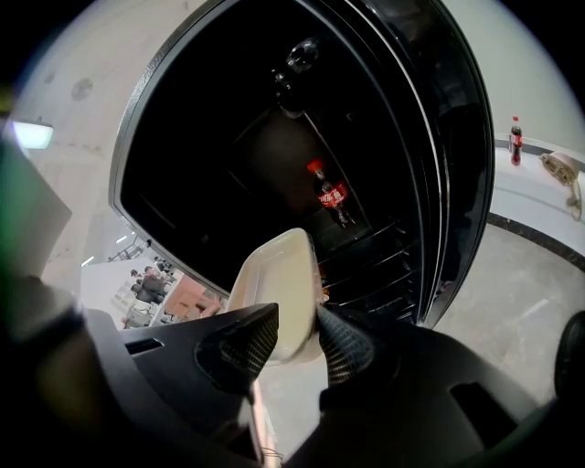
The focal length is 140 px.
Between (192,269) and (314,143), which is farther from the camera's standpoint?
(314,143)

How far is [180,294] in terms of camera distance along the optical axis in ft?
5.261

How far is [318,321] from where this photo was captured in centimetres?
10.1

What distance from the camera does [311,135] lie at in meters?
0.345

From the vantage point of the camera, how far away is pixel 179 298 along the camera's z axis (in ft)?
5.268

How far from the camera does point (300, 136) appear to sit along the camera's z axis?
0.349m

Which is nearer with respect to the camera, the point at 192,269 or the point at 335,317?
the point at 335,317

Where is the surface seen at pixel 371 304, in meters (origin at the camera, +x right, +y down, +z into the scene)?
(0.406, 0.367, 0.653)

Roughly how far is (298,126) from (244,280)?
41.1cm

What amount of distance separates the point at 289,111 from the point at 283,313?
1.074ft

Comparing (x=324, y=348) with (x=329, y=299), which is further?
(x=329, y=299)

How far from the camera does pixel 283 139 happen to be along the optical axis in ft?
1.167

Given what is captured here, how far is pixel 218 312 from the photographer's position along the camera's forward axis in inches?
79.53

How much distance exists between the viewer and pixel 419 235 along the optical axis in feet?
0.543

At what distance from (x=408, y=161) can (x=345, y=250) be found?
0.761ft

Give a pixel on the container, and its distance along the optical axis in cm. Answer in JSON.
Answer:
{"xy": [279, 288], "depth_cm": 15.5}

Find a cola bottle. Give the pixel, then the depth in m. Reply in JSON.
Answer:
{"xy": [331, 194], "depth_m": 0.262}

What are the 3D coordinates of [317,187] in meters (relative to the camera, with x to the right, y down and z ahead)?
(0.044, -0.103, 0.278)

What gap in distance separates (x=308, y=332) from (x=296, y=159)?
0.427m
